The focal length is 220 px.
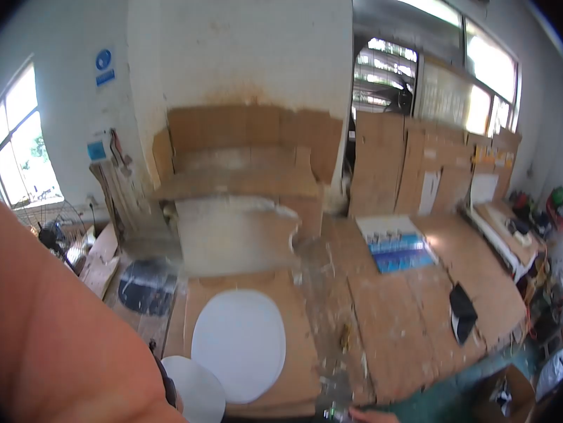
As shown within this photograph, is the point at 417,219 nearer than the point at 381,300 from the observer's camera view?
No

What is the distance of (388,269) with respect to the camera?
105.7cm

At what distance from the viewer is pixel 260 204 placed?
100.6cm

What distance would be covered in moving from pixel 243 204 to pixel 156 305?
2.115 feet

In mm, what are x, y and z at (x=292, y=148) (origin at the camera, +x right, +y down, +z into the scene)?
(60, -348, 1169)

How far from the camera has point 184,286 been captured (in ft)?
2.94

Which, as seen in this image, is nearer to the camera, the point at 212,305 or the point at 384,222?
the point at 212,305

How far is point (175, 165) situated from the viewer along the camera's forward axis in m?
1.18

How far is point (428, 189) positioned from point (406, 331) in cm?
107.4

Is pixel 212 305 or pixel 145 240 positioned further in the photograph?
pixel 145 240

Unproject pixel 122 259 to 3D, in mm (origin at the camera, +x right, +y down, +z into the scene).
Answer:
(-899, 264, 960)

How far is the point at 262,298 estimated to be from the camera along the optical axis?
880mm

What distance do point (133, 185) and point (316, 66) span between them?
3.805 feet

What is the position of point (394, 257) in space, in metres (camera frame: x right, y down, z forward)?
(0.672, 0.267, 1.134)

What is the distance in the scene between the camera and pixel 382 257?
113.8 cm

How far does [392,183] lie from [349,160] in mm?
348

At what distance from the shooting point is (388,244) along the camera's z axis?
1.22 metres

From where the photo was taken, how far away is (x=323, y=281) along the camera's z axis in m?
1.01

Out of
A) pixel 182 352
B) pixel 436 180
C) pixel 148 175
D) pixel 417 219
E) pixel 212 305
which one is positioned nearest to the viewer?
pixel 182 352

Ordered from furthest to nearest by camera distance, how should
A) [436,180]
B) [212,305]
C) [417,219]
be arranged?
[417,219] → [436,180] → [212,305]

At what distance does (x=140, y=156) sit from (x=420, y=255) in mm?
1652

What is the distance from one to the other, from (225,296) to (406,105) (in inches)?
68.34

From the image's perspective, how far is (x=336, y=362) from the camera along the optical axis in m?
0.68
